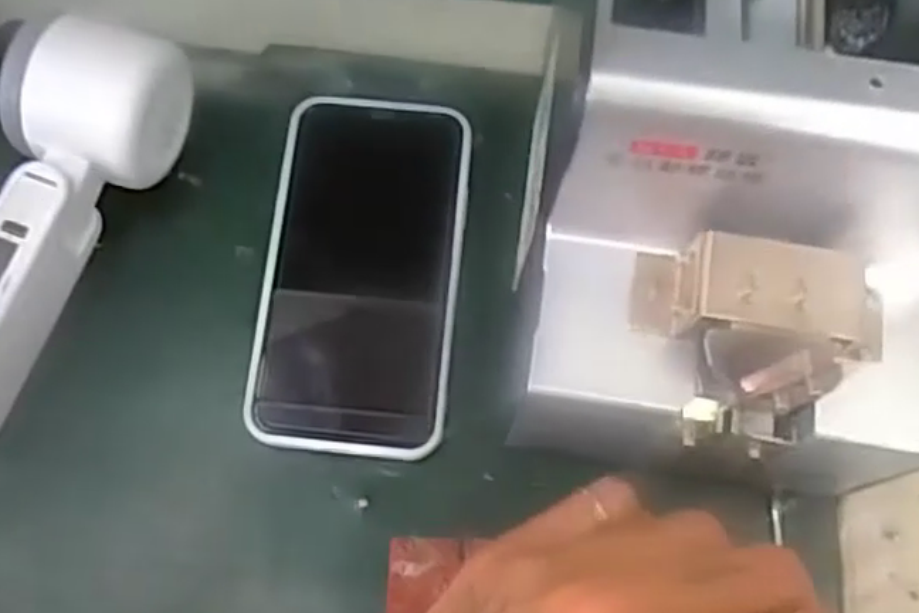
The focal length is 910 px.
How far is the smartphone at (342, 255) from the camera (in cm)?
35.9
